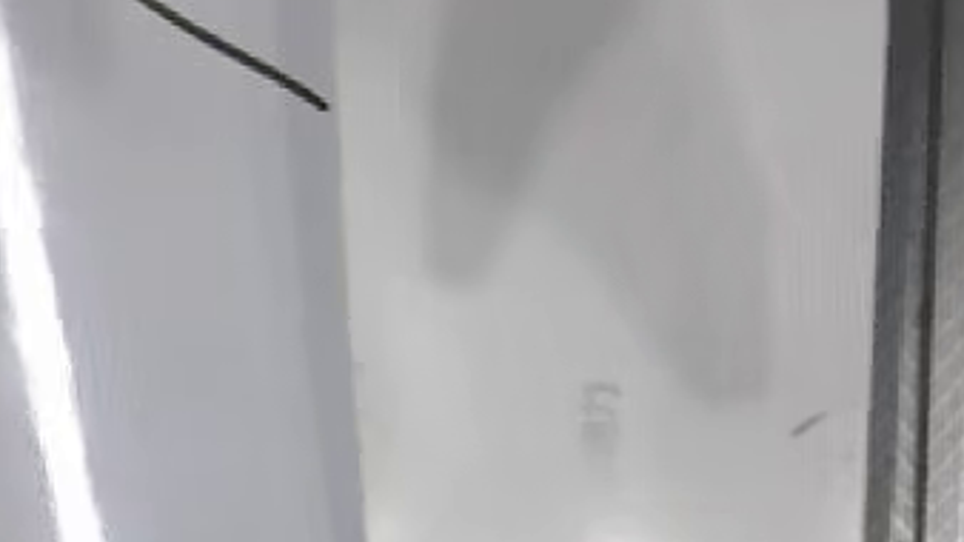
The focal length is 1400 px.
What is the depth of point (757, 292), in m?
0.163
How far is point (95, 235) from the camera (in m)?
0.211
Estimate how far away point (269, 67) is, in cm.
19.7
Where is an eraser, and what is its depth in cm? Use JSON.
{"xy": [606, 369], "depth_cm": 16.8}
